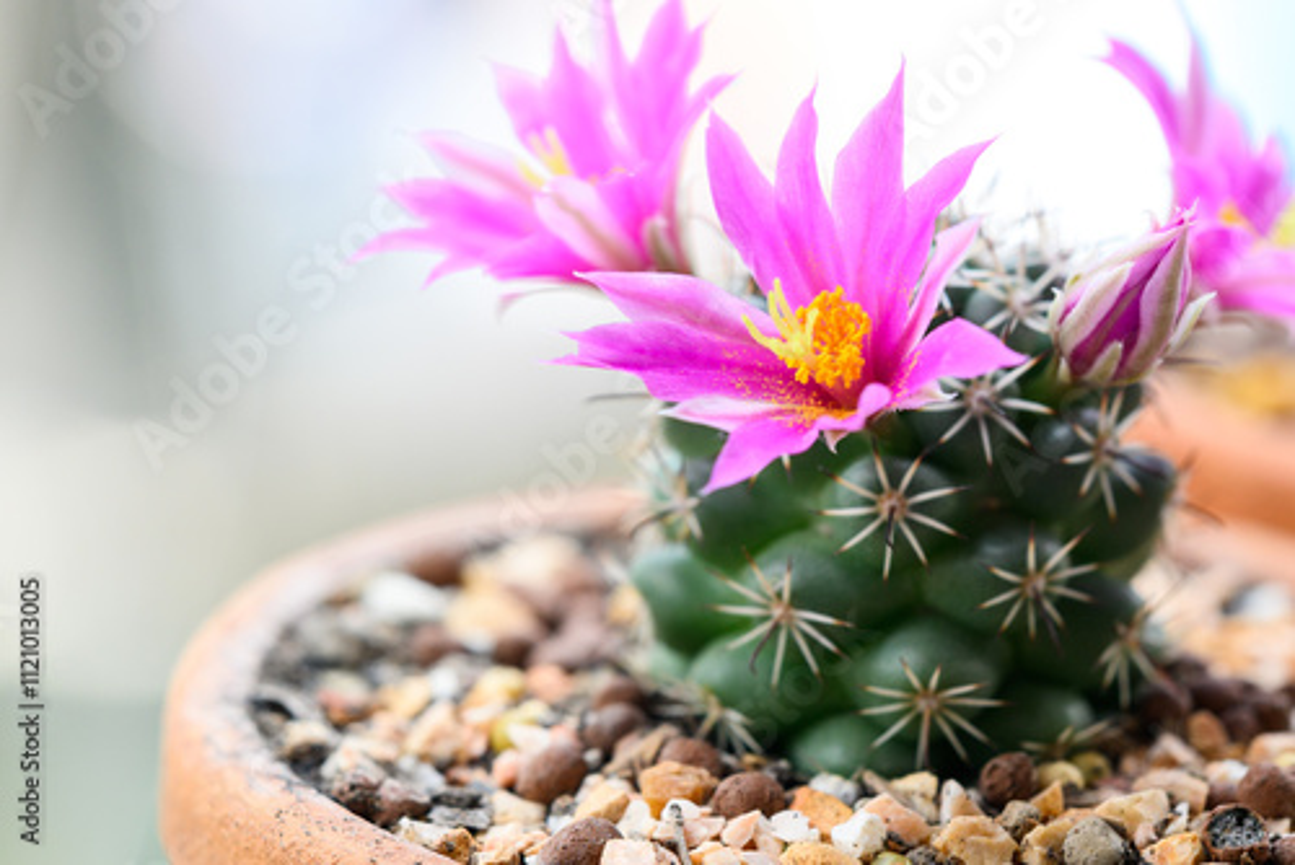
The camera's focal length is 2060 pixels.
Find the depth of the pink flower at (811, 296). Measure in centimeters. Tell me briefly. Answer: The camera is separated from the pink flower at (811, 296) by 17.7cm.
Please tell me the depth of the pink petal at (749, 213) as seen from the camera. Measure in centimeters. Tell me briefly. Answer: From where the picture was taken, the pink petal at (749, 213) is about 17.5cm away.
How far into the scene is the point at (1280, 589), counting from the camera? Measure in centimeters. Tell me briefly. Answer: From where the picture was taken, the point at (1280, 589) is about 25.0cm away.
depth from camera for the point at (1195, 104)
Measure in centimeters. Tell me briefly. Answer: From where the picture was taken, the point at (1195, 104) is about 20.1cm away.
